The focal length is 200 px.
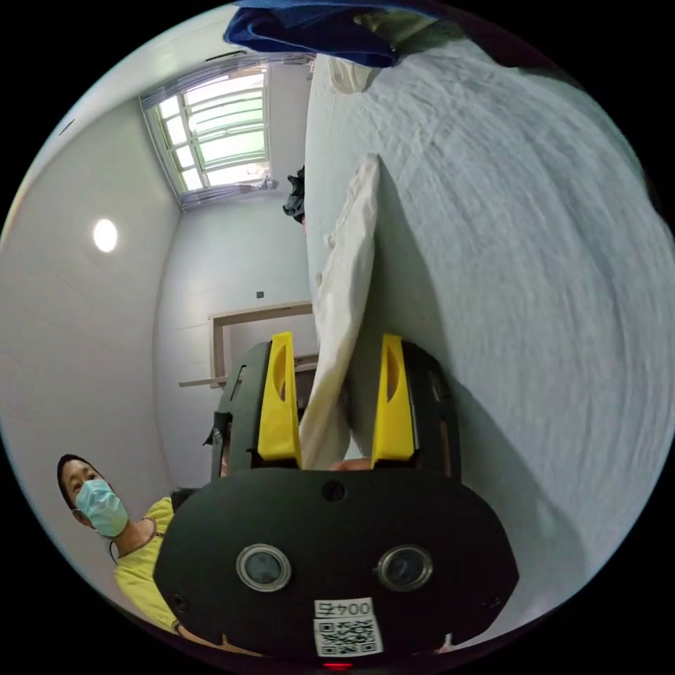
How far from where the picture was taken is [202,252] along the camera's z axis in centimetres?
309.9

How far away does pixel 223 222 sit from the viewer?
335.4 centimetres

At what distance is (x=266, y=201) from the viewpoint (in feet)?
12.126

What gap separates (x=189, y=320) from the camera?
2723mm

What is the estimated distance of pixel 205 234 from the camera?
10.478 ft

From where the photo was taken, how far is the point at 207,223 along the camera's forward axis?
3.264 meters
